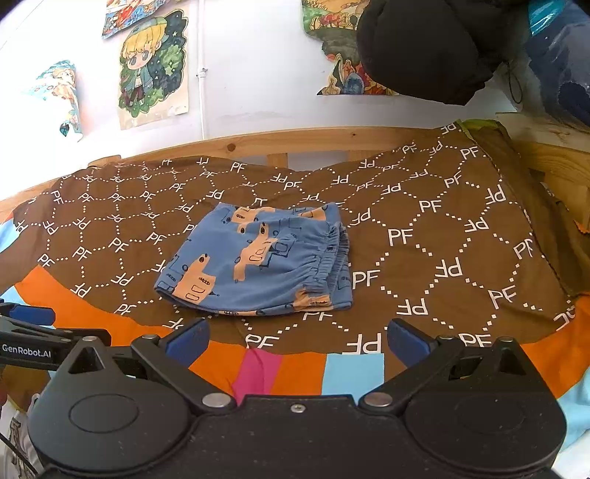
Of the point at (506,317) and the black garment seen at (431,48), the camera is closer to the point at (506,317).
